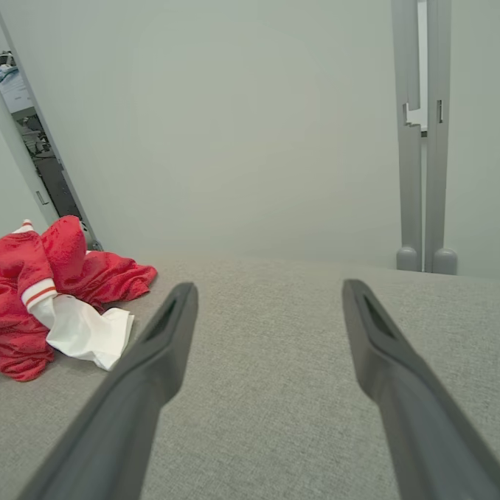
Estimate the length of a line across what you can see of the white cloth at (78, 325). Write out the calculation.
Real size ≈ 5.7 cm
Edge pixels: (68, 355), (86, 303)
Apparent size = √((86 - 68)² + (355 - 303)²) = 55 px
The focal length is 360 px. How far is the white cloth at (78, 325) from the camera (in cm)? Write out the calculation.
Distance from the camera = focal length · real size / apparent size = 360 · 5.7 / 55 = 37.3 cm
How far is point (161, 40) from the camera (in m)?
0.769
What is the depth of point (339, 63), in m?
0.618
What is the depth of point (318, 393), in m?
0.265
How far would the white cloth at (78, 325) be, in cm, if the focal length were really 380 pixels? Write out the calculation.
Distance from the camera = focal length · real size / apparent size = 380 · 5.7 / 55 = 39.4 cm
